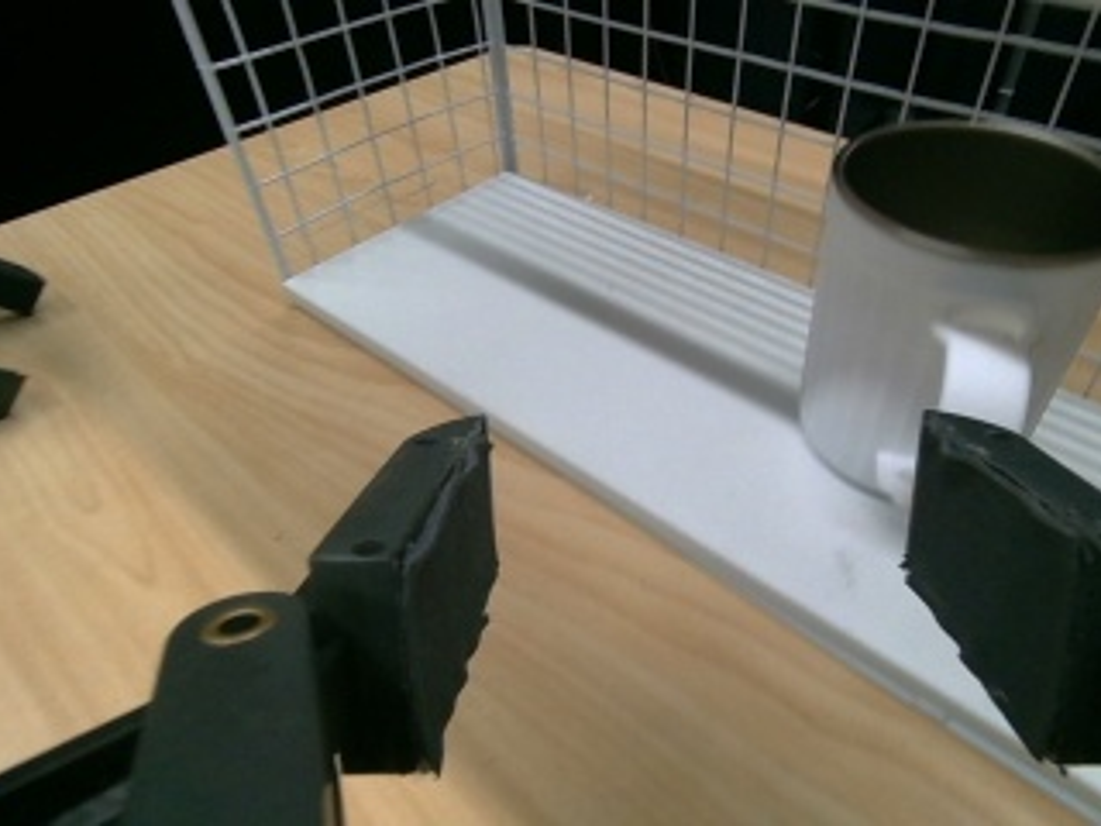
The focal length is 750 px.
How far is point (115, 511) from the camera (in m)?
0.281
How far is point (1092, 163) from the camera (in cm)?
22.1
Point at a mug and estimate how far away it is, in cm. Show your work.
Position in the image: (982, 218)
Edge pixels: (837, 470), (1024, 129)
Apparent span = √((1024 - 837)² + (470 - 129)²) = 389 px
Physical span ≈ 12.5 cm
Distance = focal length × physical span / apparent span = 750 × 12.5 / 389 = 24.1 cm
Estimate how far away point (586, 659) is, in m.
0.236
